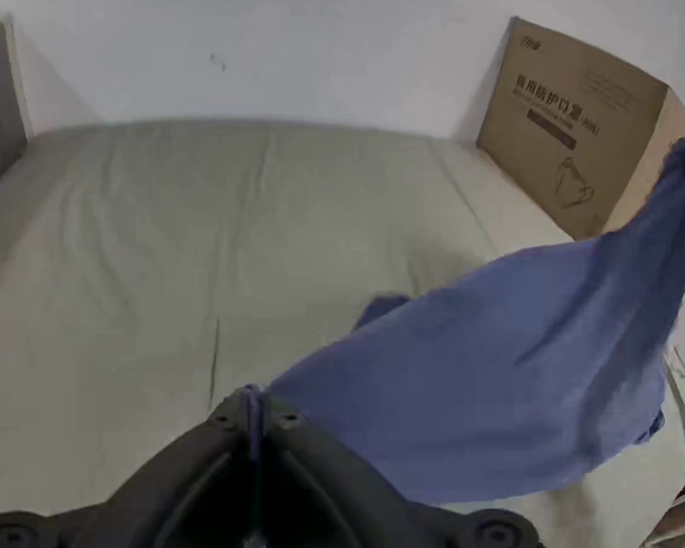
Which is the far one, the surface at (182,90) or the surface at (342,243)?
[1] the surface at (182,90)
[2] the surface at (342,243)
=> [1] the surface at (182,90)
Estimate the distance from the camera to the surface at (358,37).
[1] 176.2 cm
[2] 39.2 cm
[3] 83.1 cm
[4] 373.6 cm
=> [3] 83.1 cm
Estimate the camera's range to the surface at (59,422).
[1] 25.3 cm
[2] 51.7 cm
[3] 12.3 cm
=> [1] 25.3 cm
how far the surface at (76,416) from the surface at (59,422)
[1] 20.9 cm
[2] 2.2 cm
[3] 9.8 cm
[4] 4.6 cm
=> [2] 2.2 cm
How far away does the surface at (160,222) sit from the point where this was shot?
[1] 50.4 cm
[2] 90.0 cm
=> [1] 50.4 cm
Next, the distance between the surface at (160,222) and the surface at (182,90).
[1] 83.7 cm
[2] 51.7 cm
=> [2] 51.7 cm
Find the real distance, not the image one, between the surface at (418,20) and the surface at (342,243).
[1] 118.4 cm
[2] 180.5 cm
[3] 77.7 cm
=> [3] 77.7 cm
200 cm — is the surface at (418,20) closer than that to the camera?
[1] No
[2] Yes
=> [2] Yes
